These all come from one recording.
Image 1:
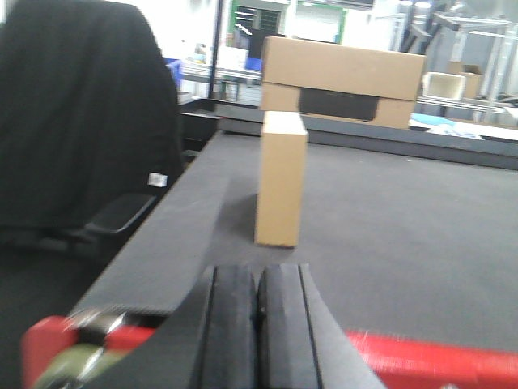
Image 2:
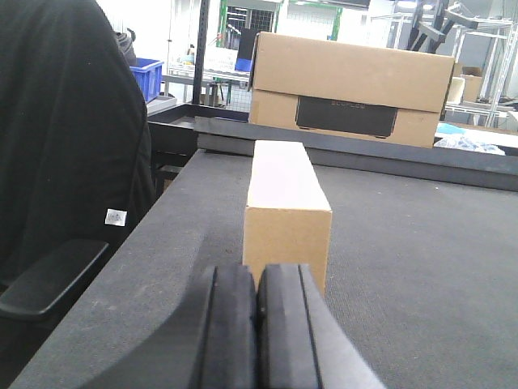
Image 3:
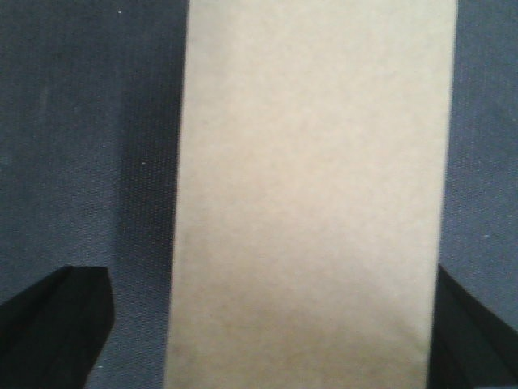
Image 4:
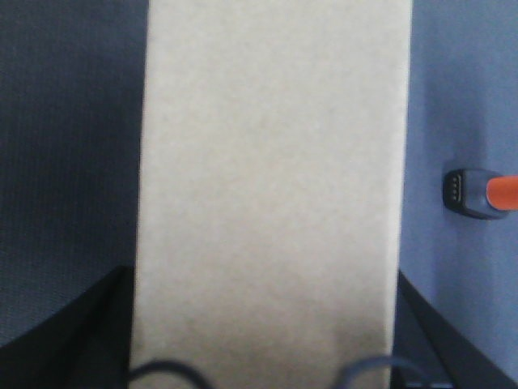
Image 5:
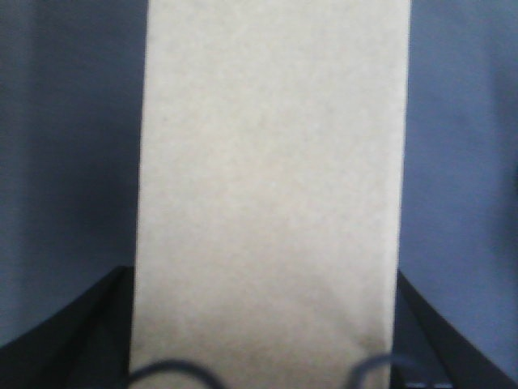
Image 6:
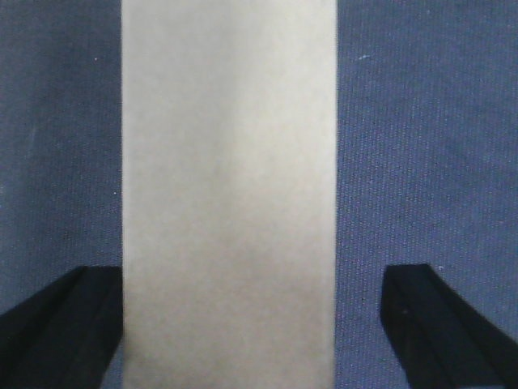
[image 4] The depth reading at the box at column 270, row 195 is 7.4 centimetres.
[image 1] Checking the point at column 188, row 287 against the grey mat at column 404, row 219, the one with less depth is the point at column 188, row 287.
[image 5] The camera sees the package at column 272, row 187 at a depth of 8.0 centimetres.
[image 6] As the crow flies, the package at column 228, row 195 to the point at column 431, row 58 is 20.5 centimetres.
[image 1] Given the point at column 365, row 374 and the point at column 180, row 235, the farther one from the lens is the point at column 180, row 235.
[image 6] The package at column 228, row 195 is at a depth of 9.2 centimetres.
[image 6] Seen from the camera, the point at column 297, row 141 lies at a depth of 9.4 centimetres.
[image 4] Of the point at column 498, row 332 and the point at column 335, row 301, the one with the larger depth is the point at column 498, row 332.
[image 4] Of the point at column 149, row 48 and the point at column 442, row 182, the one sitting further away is the point at column 442, row 182.
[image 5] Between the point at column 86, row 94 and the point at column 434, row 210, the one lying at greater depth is the point at column 434, row 210.
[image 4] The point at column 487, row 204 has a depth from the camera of 34.1 centimetres.
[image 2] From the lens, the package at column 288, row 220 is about 23.1 centimetres away.
